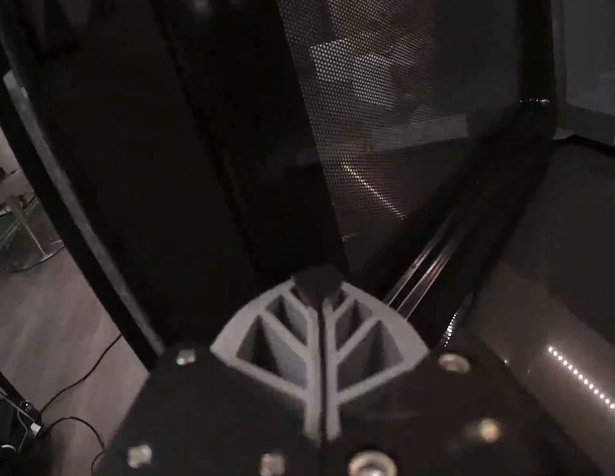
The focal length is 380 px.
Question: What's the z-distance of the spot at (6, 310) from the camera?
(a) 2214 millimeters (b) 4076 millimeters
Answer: (a) 2214 millimeters

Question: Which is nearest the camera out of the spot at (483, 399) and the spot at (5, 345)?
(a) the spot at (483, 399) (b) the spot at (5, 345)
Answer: (a) the spot at (483, 399)

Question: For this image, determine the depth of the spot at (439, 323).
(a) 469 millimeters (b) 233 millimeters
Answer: (b) 233 millimeters

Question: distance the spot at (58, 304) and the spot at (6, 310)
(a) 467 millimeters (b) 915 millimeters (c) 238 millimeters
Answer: (a) 467 millimeters

